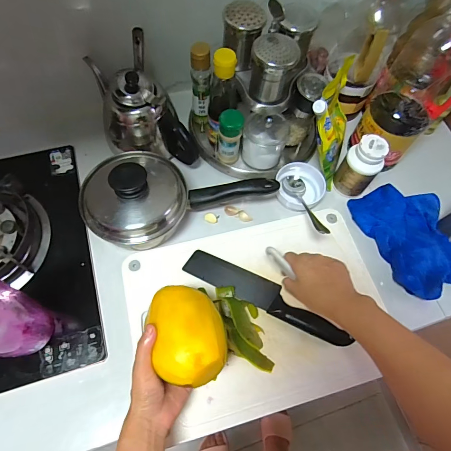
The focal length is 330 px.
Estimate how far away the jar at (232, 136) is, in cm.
58.5
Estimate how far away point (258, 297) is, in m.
0.51
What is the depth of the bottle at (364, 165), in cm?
58.3
